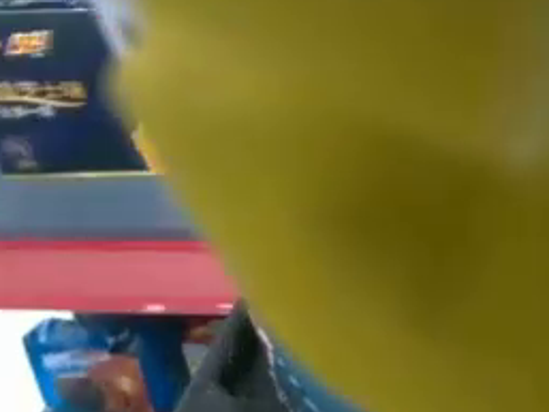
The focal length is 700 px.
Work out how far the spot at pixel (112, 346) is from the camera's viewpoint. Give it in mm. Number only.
687
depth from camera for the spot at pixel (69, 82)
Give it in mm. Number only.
411
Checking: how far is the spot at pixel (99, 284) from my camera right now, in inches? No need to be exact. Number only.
17
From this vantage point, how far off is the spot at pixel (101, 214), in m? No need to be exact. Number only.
0.42
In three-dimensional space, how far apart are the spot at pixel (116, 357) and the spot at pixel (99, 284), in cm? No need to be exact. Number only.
27
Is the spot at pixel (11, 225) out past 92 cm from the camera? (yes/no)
no
